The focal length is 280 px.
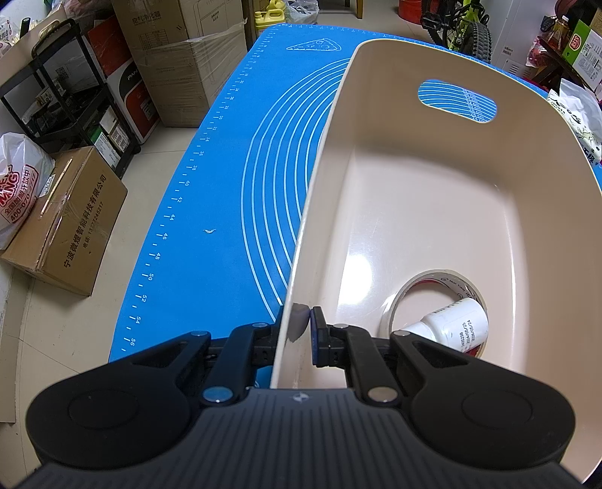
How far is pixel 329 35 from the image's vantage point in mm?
395

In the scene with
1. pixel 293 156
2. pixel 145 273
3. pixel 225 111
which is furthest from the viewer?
pixel 225 111

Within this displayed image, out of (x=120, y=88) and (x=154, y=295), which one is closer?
(x=154, y=295)

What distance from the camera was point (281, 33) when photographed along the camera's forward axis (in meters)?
0.399

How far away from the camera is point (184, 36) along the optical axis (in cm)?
57.7

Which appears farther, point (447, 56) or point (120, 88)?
point (120, 88)

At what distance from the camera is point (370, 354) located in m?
0.077

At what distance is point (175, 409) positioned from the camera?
1.97 inches

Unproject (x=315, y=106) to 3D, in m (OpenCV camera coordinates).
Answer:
(0.014, -0.163, 0.302)

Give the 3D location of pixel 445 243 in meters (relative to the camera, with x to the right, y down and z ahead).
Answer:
(0.126, -0.001, 0.226)

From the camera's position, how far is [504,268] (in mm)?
213

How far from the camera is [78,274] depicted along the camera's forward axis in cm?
60.4

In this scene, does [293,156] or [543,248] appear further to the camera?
[293,156]

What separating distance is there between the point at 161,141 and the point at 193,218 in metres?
0.870

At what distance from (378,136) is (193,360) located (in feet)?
0.832

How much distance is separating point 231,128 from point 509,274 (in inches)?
12.80

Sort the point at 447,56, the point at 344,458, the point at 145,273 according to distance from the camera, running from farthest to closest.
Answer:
the point at 145,273 → the point at 447,56 → the point at 344,458

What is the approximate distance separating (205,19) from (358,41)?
0.550 m

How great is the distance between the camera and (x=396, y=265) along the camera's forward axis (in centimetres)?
21.9

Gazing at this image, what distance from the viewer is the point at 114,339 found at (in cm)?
19.3

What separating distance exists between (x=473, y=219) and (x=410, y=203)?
0.222 ft

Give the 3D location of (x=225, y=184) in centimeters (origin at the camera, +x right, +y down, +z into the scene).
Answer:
(-7.4, -5.8, 25.5)
